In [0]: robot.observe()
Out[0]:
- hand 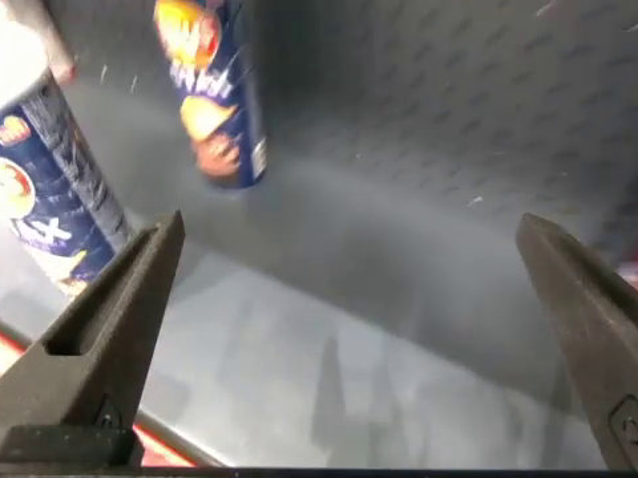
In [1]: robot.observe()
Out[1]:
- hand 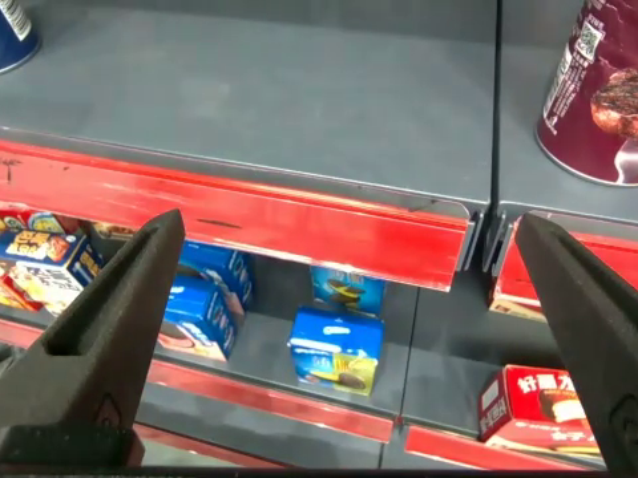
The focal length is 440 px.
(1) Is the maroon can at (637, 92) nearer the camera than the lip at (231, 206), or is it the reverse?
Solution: Pretty sure it's the maroon can.
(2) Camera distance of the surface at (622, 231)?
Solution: Somewhere near 185 millimeters.
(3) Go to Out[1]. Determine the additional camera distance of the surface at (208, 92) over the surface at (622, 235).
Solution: By about 77 millimeters.
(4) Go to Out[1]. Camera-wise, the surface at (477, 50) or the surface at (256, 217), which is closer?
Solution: That's the surface at (256, 217).
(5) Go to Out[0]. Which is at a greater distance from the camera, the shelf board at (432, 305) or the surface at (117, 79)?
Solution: The surface at (117, 79) is the more distant one.
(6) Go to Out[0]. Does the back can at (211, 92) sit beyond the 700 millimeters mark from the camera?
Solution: No.
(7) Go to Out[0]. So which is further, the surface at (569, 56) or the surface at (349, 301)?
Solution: The surface at (349, 301) is the farther one.
